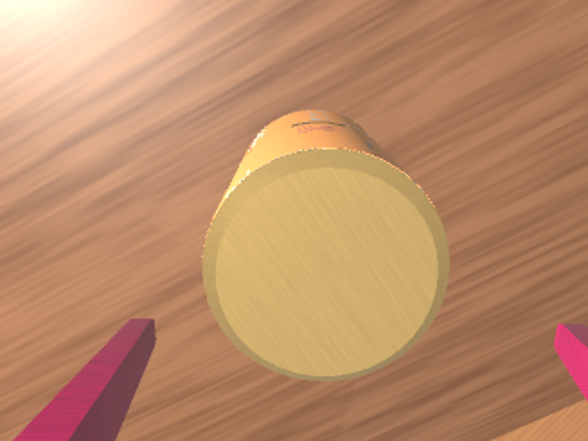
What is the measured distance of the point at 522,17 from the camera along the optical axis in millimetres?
250

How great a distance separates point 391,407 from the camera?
0.30 meters

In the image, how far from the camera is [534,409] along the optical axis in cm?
30.0

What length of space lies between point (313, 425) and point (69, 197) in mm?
168

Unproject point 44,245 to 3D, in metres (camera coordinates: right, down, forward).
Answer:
(-0.118, 0.012, 0.276)

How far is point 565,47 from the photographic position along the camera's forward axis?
0.25 meters

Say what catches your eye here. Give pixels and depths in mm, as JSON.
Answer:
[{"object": "can", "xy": [324, 252], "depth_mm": 149}]

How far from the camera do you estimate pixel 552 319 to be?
0.29 m

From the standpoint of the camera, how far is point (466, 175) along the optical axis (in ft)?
0.88

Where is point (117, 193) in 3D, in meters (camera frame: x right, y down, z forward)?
(-0.081, -0.012, 0.270)

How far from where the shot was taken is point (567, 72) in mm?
255

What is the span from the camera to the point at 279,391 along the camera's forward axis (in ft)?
0.97

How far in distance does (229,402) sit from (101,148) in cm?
14.1
